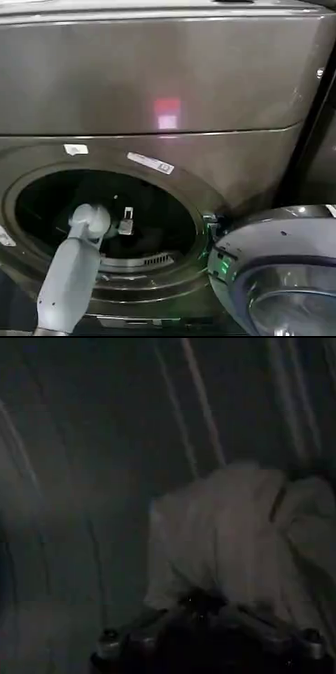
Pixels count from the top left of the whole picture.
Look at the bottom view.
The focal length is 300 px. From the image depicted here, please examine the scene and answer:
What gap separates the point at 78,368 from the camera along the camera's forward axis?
22.7 centimetres

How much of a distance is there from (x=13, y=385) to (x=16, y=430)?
34 millimetres

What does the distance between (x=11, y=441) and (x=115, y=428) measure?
0.295ft

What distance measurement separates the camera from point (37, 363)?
0.23 meters

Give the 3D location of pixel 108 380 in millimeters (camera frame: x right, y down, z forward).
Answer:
(-44, -93, 224)

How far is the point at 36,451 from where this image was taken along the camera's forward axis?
9.59 inches

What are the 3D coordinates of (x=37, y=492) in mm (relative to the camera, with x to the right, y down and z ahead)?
(-104, -11, 247)

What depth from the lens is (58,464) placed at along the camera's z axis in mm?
241

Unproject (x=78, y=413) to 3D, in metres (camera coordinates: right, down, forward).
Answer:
(-0.068, -0.070, 0.231)

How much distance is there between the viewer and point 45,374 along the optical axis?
9.17 inches

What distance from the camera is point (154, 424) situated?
222 millimetres

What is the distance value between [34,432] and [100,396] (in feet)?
0.21

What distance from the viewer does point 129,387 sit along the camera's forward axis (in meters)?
0.22

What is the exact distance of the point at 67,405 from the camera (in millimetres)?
233

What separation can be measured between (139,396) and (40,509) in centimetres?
12.0

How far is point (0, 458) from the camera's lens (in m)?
0.25
